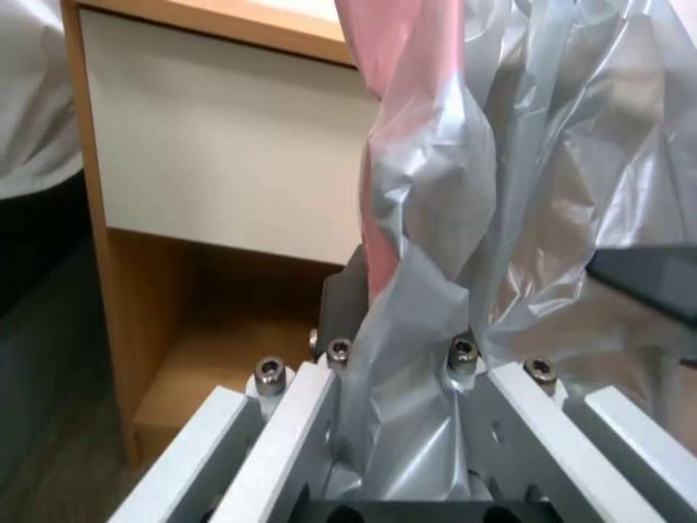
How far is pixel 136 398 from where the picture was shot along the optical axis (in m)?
0.453

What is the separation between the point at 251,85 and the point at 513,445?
284mm

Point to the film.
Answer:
[406,407]

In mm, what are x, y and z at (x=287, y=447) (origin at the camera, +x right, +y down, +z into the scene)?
(-12, 28, 71)

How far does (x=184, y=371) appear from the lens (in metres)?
0.506

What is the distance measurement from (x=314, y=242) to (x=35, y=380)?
1.405ft

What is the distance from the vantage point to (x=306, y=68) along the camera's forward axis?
0.951 feet

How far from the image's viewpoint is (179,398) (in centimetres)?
47.5

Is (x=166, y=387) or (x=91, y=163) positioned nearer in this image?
(x=91, y=163)

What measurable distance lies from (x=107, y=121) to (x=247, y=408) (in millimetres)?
306

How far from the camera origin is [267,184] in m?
0.325

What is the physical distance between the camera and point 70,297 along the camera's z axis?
1.743ft

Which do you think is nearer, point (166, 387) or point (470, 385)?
point (470, 385)

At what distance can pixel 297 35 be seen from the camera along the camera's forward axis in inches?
10.54

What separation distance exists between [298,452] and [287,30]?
10.02 inches

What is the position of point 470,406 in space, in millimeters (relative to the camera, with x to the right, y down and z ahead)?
(33, 29, 95)

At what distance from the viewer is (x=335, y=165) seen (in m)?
0.322
